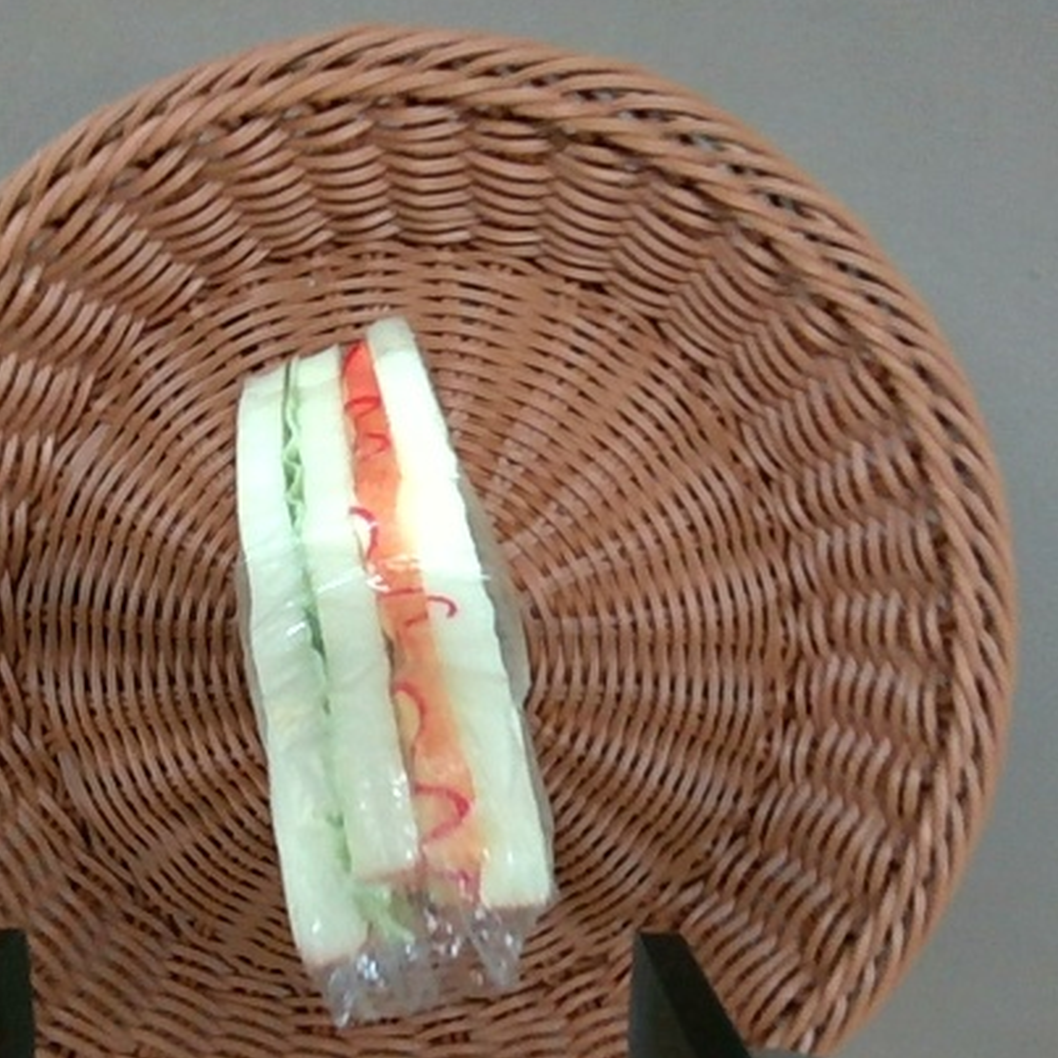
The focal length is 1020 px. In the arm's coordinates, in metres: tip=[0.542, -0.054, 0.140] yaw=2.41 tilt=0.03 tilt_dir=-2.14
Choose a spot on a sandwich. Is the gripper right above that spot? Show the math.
Sandwich: pixel (384, 673)
Where the gripper would land: (342, 924)
Gap right in the image ≈ 0.006 m
Gap up in the image ≈ 0.038 m
Image right, in the arm's axes = (cos(yaw), sin(yaw)) = (cos(2.41), sin(2.41)) = (-0.744, 0.668)
Image up, in the arm's axes = (-sin(yaw), cos(yaw)) = (-0.668, -0.744)
Move = gap right * image right + gap up * image up = 0.006 * (-0.744, 0.668) + 0.038 * (-0.668, -0.744) = (-0.030, -0.024) m
New position = tip + move = (0.542, -0.054) + (-0.030, -0.024) = (0.512, -0.078) m
Distance to move = sqrt((-0.030)^2 + (-0.024)^2) = 0.038 m
Lined up (within 0.02 m)? 0.038 >= 0.02, so no
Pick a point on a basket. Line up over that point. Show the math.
Basket: pixel (17, 452)
Where the gripper would land: (342, 924)
Gap right in the image ≈ -0.091 m
Gap up in the image ≈ 0.082 m
Image right, in the arm's axes = (cos(yaw), sin(yaw)) = (cos(2.41), sin(2.41)) = (-0.744, 0.668)
Image up, in the arm's axes = (-sin(yaw), cos(yaw)) = (-0.668, -0.744)
Move = gap right * image right + gap up * image up = -0.091 * (-0.744, 0.668) + 0.082 * (-0.668, -0.744) = (0.013, -0.122) m
New position = tip + move = (0.542, -0.054) + (0.013, -0.122) = (0.555, -0.176) m
Distance to move = sqrt(0.013^2 + (-0.122)^2) = 0.123 m
Lined up already (within 0.02 m)? 0.123 >= 0.02, so no
